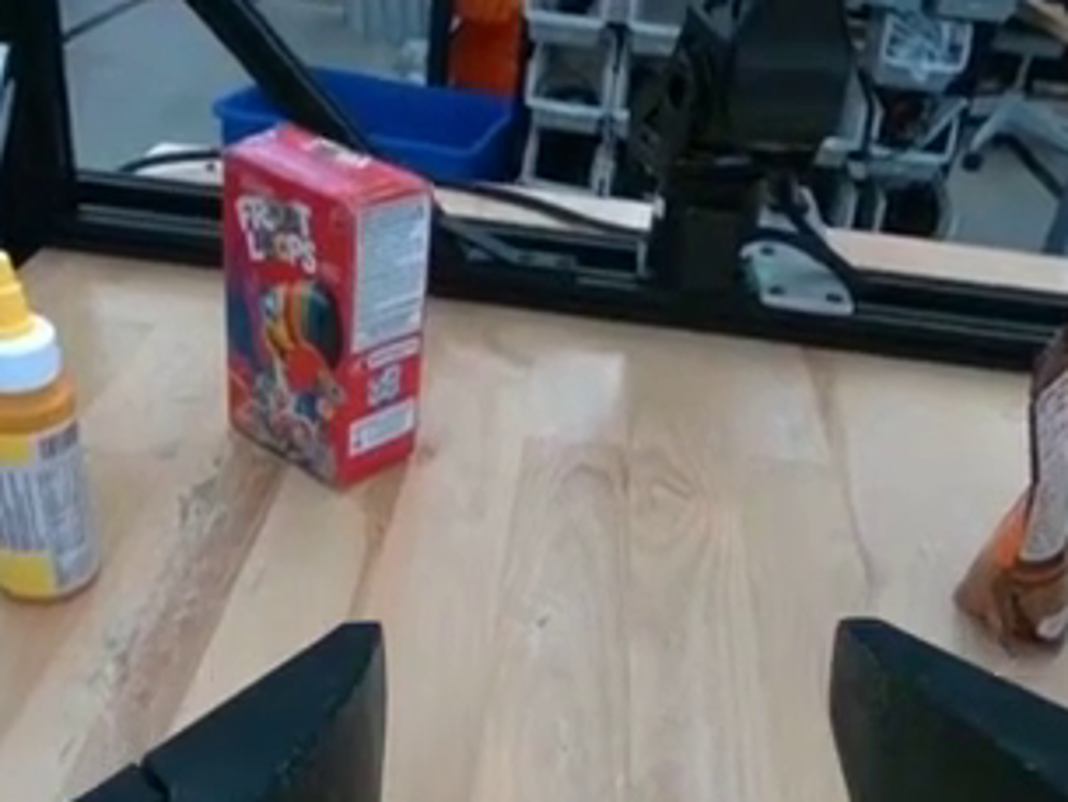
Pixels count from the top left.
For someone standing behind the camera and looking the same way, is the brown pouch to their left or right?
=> right
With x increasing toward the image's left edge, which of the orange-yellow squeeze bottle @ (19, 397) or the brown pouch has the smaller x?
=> the brown pouch
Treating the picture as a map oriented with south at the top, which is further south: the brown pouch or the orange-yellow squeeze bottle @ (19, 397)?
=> the orange-yellow squeeze bottle
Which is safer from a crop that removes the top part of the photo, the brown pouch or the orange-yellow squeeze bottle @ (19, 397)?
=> the brown pouch
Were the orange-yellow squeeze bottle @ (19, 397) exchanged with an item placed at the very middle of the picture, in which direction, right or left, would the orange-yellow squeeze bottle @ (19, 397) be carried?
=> right
